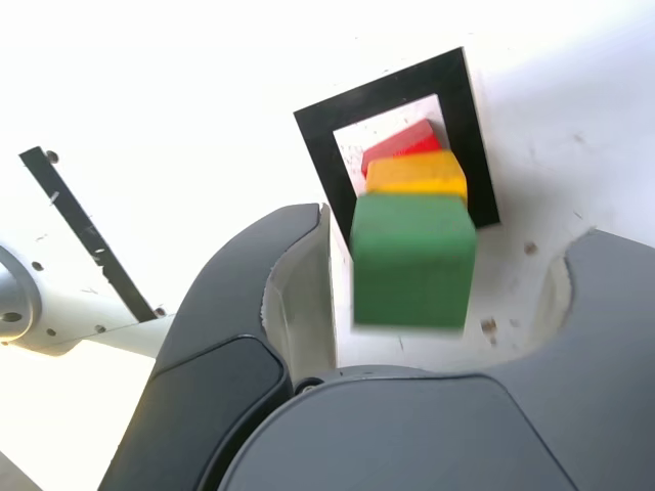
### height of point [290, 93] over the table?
0.0 in

